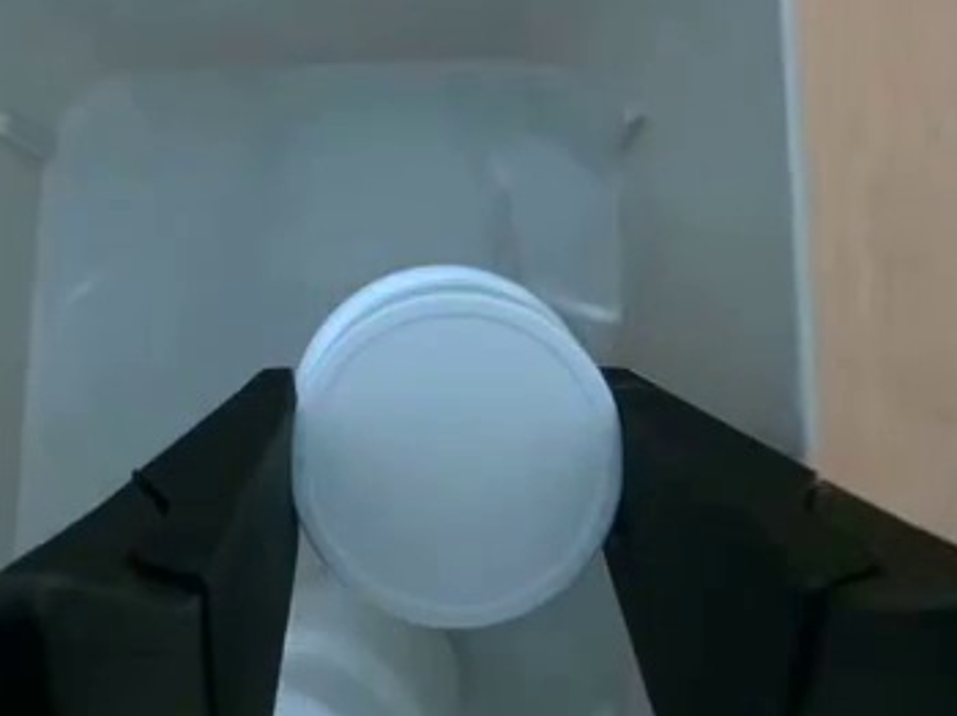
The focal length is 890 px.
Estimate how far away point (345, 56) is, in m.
0.18
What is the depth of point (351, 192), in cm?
18.1
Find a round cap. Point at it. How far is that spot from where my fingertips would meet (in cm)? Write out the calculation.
Where the fingertips would meet: at (440, 404), depth: about 10.9 cm
Round cap: at (455, 414), depth: about 9.1 cm
Forward = object depth - fingertip depth = 9.1 - 10.9 = -1.8 cm
Right of the fingertips: about 0.0 cm
Down from the fingertips: about -0.2 cm
Distance = sqrt(forward^2 + right^2 + down^2) = sqrt((-1.8)^2 + 0.0^2 + (-0.2)^2) = 1.8 cm
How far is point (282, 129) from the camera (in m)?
0.18
